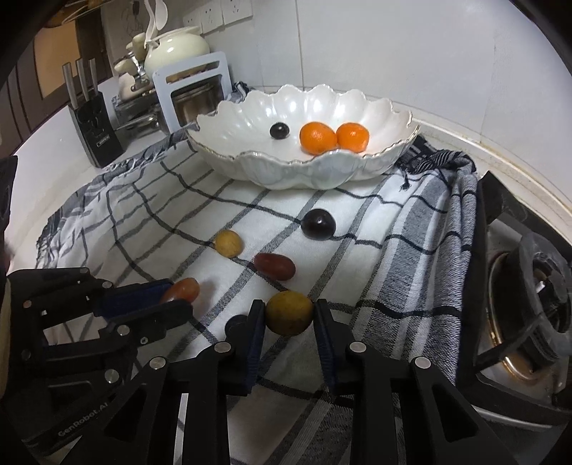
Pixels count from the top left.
[request] How far into the scene is the spot at pixel (223, 246), counting from the camera in mm? Digits only.
[reply] 174
[request] Estimate how far the round yellow fruit at (290, 312) lies from the spot at pixel (151, 245) in the physical scene. [mm] Digits only.
[reply] 176
[request] If I'm looking through this camera, how far away is the spot at pixel (193, 150) in mm? Digits only.
[reply] 337
[request] From this vantage point, how far off is the round yellow fruit at (290, 312) in mm? Digits only.
[reply] 111
[request] Farther one, the spot at pixel (139, 176) or the spot at pixel (233, 285)?
[reply] spot at pixel (139, 176)
[request] How far from the camera would you say the spot at pixel (151, 245) is in mm? Digits only.
[reply] 201
